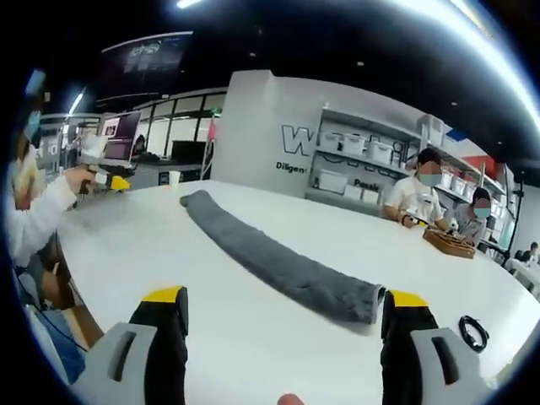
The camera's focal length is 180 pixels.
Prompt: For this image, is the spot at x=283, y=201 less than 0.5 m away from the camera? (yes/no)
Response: No.

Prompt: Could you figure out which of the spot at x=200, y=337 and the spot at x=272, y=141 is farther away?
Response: It's the spot at x=272, y=141.

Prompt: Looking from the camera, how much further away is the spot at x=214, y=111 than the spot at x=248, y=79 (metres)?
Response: The spot at x=214, y=111 sits 0.84 m further back.

